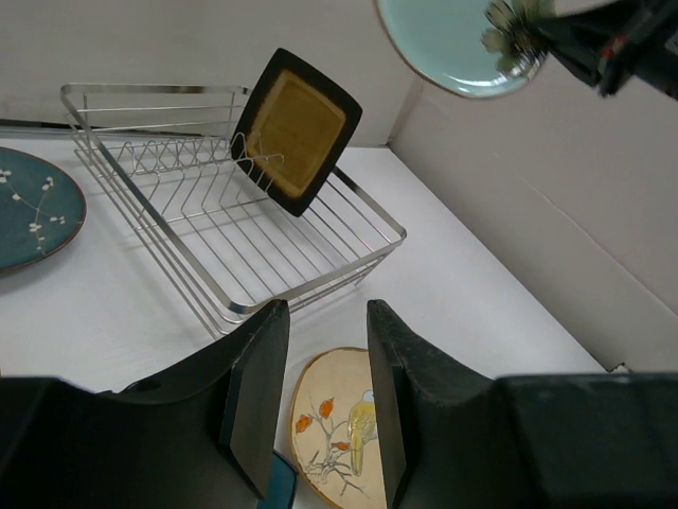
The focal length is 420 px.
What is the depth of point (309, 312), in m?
0.56
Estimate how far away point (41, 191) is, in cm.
50.1
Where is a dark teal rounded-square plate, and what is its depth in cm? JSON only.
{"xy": [43, 207], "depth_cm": 49.0}
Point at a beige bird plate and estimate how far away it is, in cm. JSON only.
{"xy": [333, 429], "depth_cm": 45.0}
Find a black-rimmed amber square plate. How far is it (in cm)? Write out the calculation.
Position in the image: (300, 119)
Opposite edges: (257, 185), (324, 77)
Span in the image = √((324 − 257)² + (185 − 77)²) = 127 px
Real span ≈ 19.7 cm
Distance = focal length × real span ÷ span in the image = 420 × 19.7 ÷ 127 = 65.1 cm
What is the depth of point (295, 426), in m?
0.42
